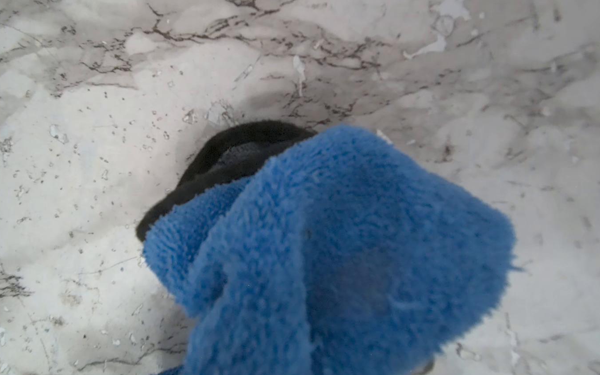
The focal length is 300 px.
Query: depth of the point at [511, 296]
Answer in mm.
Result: I'd say 132 mm.
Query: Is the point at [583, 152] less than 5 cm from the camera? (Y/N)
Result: N
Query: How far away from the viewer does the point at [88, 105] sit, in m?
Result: 0.129 m, roughly.
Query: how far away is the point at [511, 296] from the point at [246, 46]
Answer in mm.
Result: They're about 142 mm apart.
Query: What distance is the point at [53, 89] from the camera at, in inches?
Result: That's 5.1 in.
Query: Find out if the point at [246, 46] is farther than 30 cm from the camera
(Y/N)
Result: N
